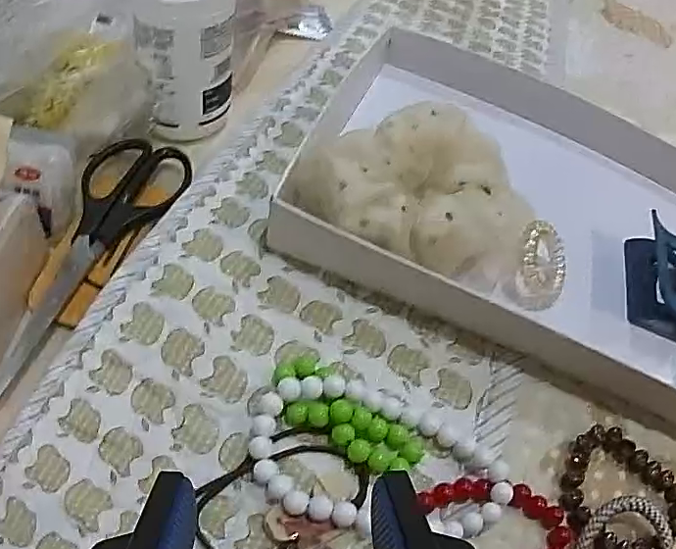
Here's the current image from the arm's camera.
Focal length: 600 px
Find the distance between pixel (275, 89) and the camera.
0.389 metres.
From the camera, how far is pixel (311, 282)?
0.290 metres.
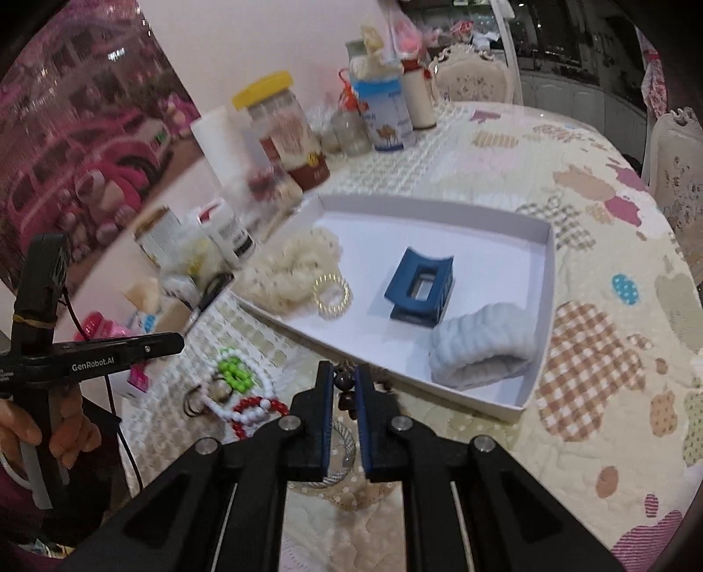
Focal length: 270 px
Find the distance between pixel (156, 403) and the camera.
0.284 metres.
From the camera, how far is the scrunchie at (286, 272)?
0.291 metres.
